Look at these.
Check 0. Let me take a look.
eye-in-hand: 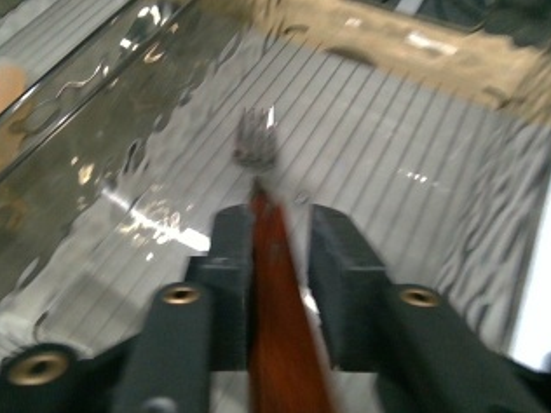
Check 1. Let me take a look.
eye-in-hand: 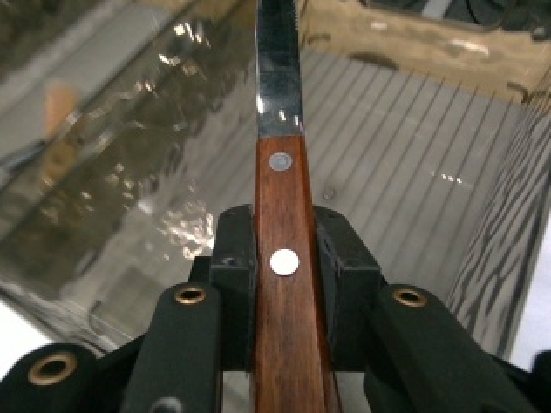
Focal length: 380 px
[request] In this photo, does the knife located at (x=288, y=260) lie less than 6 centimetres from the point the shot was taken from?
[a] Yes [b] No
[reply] [b] No
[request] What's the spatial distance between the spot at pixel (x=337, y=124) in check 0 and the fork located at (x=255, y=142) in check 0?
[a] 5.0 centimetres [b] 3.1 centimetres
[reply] [a] 5.0 centimetres
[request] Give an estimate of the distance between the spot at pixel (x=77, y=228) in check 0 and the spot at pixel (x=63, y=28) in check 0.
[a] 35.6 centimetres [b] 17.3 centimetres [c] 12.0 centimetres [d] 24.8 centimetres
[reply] [b] 17.3 centimetres
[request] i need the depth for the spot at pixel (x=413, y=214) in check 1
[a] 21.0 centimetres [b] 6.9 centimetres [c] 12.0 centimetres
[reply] [a] 21.0 centimetres
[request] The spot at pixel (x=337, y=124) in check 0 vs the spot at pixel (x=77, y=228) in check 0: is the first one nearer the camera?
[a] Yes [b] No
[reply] [b] No
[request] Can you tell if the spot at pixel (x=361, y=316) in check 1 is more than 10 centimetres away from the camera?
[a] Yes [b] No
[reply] [b] No
